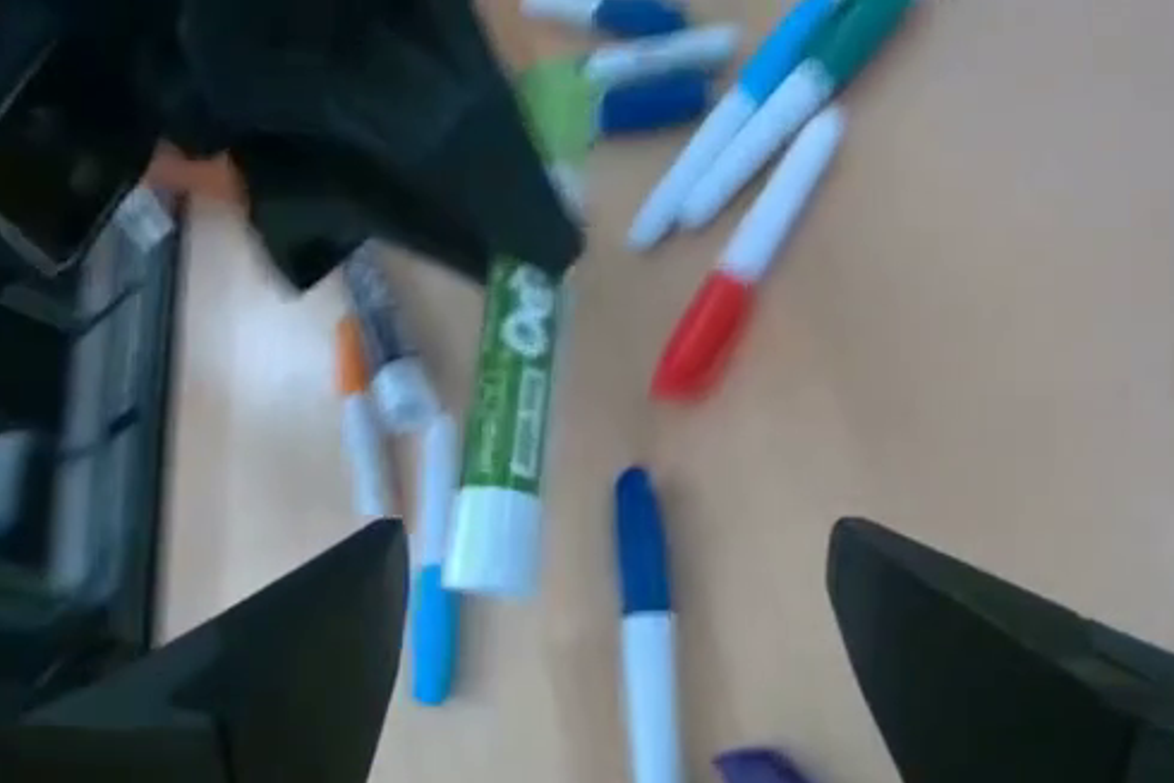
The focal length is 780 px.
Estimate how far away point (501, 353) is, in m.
0.15
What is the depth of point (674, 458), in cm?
20.6
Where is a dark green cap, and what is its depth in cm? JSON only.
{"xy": [851, 37], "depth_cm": 20.6}
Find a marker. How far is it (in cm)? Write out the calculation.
Location: (712, 322)
Edges: (672, 397), (827, 108)
Span in pixels = √((827 - 672)² + (397 - 108)²) = 328 px
True span ≈ 8.7 cm
Distance from the camera = focal length × true span / span in pixels = 780 × 8.7 / 328 = 20.7 cm
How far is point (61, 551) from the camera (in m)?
0.38
